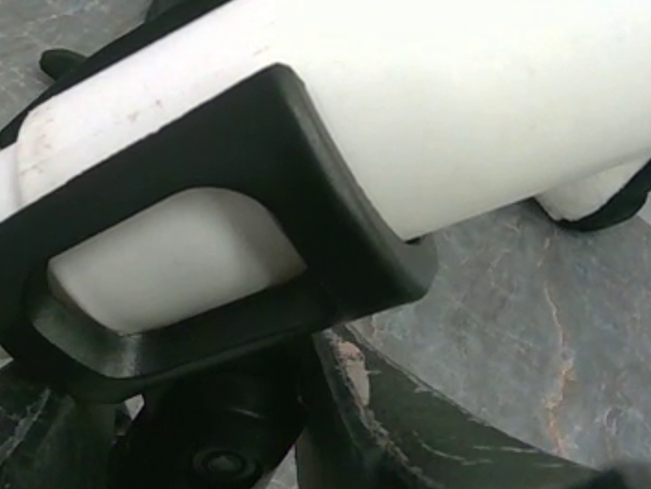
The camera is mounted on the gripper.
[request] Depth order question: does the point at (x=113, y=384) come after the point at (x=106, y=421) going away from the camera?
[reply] no
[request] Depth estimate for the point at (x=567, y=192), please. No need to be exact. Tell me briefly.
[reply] Approximately 23 inches.
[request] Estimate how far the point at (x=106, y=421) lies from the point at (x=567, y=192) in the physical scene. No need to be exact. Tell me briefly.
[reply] Best guess: 20 inches.
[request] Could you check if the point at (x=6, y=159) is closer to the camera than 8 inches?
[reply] yes
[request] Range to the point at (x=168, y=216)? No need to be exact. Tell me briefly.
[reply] About 3 inches.
